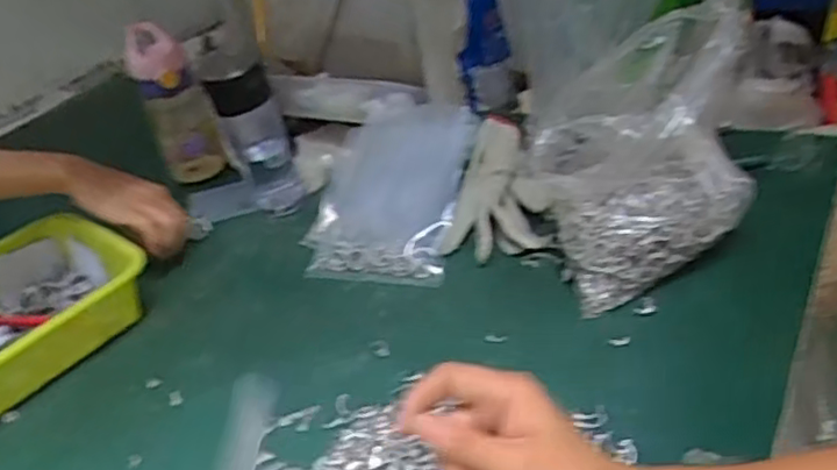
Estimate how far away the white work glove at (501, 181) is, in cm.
78.2
